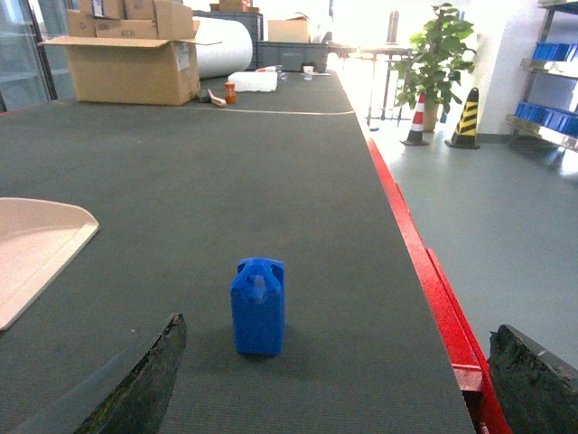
Is the spot at x=385, y=406 or the spot at x=260, y=175 the nearer one?

the spot at x=385, y=406

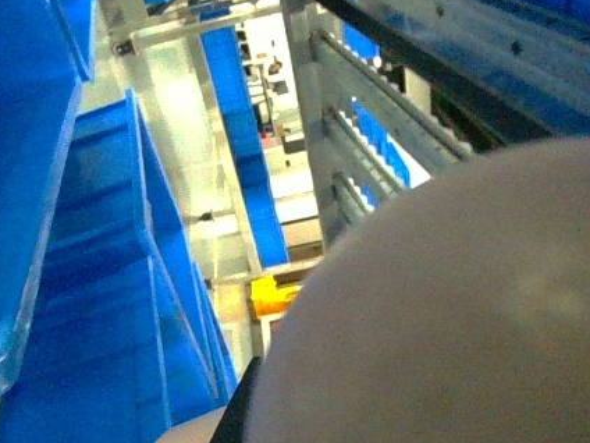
Is the spot at x=302, y=429 or the spot at x=198, y=361 the nearer one?

the spot at x=302, y=429

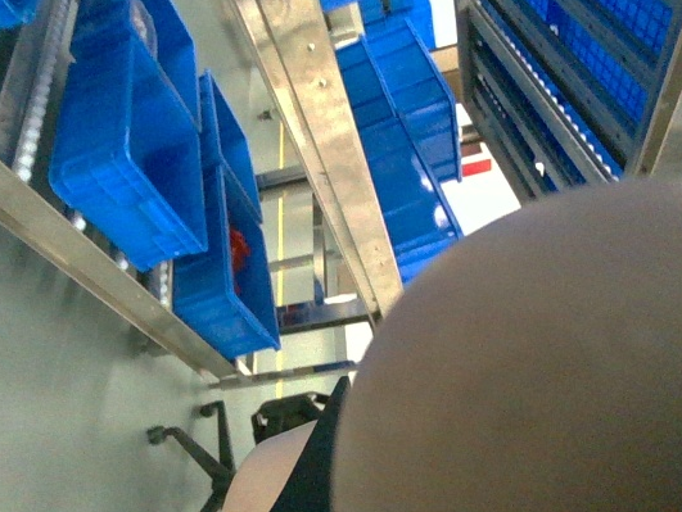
Is the spot at x=574, y=421 or the spot at x=177, y=231 the nearer one?

the spot at x=574, y=421

